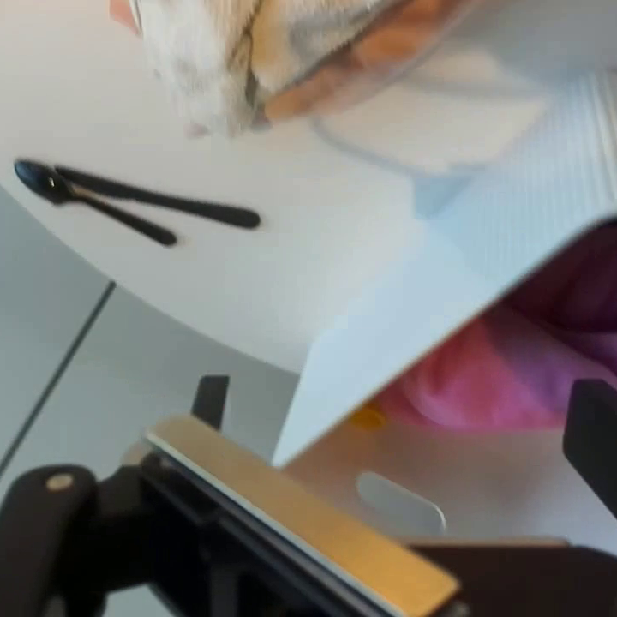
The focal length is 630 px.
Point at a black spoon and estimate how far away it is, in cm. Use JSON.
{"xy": [41, 178], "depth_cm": 56.5}
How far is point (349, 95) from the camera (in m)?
0.44
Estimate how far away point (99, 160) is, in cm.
54.3
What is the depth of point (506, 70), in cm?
40.0
